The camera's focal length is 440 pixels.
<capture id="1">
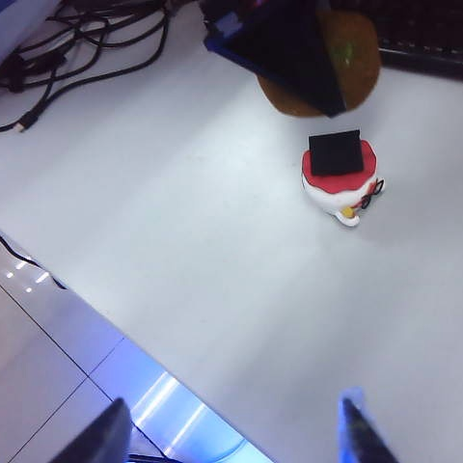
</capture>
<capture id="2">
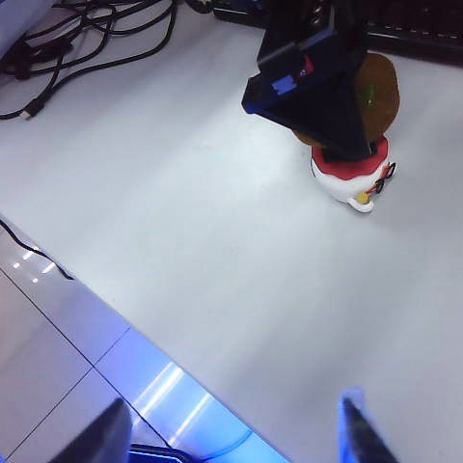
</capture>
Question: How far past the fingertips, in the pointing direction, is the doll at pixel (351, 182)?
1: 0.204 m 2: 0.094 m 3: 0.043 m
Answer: 1: 0.204 m

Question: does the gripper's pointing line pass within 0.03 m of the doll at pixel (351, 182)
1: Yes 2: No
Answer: 2: No

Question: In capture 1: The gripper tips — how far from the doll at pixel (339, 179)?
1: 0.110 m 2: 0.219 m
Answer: 2: 0.219 m

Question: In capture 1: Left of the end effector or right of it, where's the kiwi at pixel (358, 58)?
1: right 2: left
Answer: 1: right

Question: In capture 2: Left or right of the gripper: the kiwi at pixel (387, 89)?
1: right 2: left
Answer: 1: right

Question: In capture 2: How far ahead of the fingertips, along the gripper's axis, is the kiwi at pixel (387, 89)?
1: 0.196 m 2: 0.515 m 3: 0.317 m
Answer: 1: 0.196 m

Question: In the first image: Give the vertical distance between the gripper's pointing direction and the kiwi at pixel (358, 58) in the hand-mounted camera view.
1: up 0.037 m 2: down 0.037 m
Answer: 1: up 0.037 m

